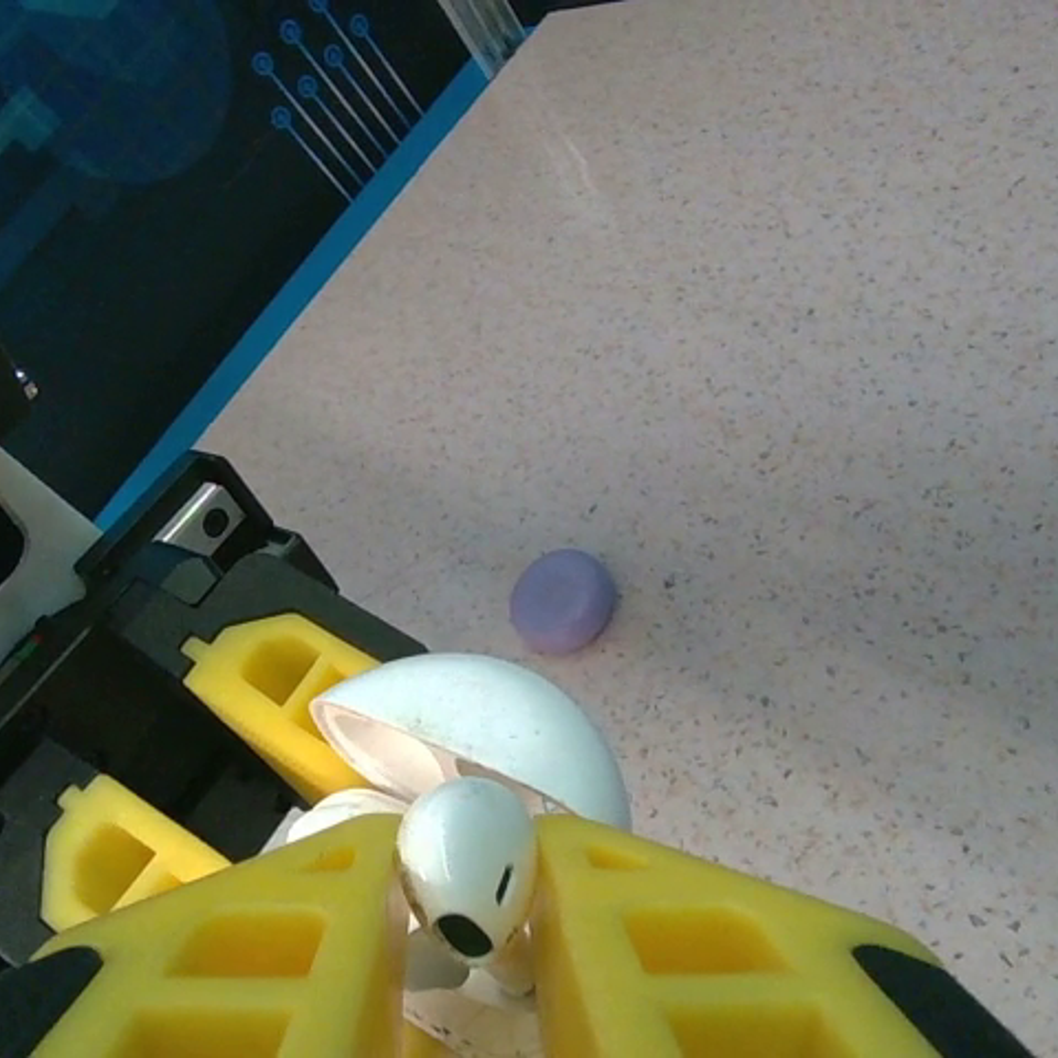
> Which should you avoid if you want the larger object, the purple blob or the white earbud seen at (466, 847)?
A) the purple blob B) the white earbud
B
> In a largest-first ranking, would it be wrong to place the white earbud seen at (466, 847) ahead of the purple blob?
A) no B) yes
B
